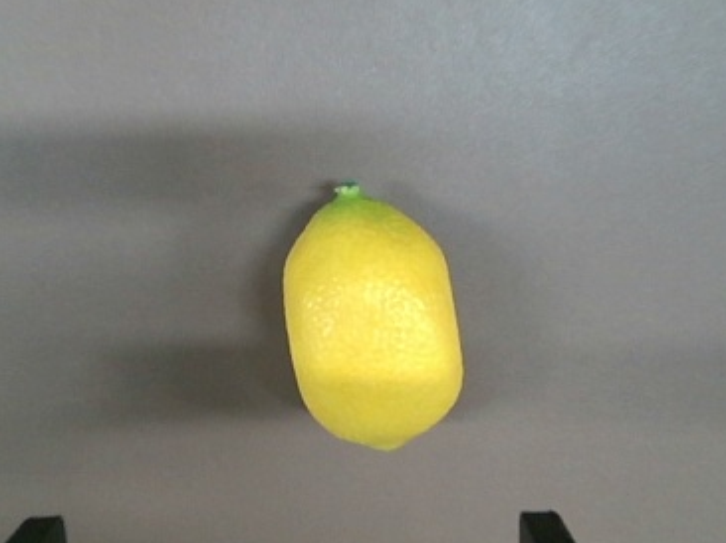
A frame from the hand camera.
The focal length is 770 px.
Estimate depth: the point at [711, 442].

30.8 centimeters

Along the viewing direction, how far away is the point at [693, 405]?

30.4 centimeters

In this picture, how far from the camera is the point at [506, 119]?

28.0 centimeters

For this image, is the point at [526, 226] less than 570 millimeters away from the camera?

yep

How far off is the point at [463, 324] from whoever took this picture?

29.8 centimeters

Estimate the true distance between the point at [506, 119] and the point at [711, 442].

15.3 centimeters

